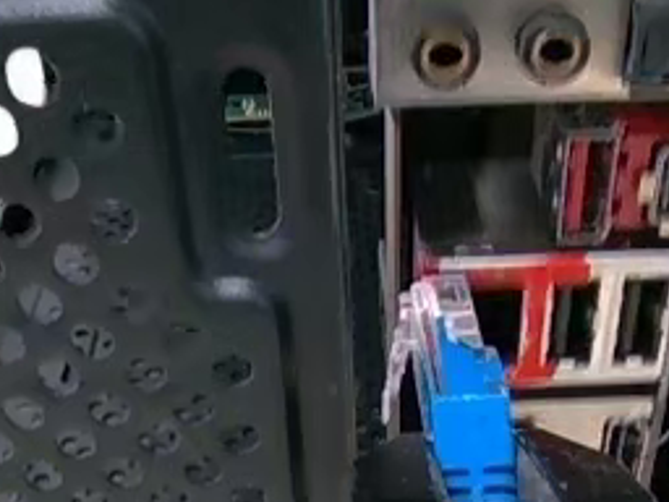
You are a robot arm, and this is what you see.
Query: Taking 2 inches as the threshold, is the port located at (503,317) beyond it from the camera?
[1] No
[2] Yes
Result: 2
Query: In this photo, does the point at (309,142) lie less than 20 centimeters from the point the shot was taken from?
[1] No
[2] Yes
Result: 2
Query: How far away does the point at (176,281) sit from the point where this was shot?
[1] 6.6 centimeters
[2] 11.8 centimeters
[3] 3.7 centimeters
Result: 2
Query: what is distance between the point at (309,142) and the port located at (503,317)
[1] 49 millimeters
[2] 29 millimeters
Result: 2
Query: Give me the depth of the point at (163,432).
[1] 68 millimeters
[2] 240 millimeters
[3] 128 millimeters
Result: 3
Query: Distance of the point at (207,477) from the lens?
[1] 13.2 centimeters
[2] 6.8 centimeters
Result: 1
